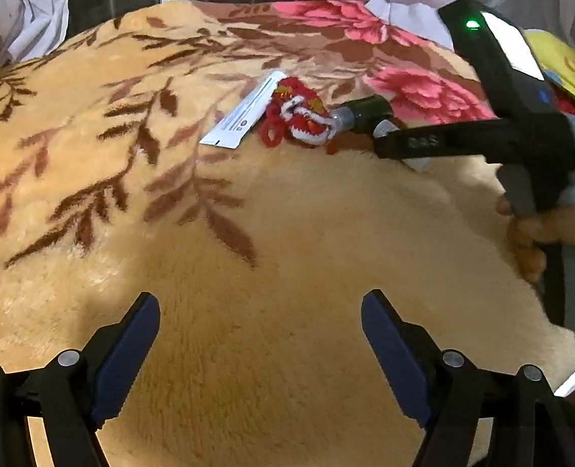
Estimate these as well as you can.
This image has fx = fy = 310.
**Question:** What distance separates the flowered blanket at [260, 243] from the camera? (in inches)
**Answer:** 6.8 inches

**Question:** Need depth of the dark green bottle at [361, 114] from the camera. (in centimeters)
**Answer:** 27.3 centimeters

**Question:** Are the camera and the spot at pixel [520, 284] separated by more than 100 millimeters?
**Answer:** Yes

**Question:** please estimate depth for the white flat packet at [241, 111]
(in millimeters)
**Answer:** 254 millimeters

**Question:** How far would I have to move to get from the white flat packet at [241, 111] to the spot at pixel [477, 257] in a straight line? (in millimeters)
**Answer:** 218 millimeters

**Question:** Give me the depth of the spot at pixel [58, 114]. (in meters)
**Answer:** 0.240 meters

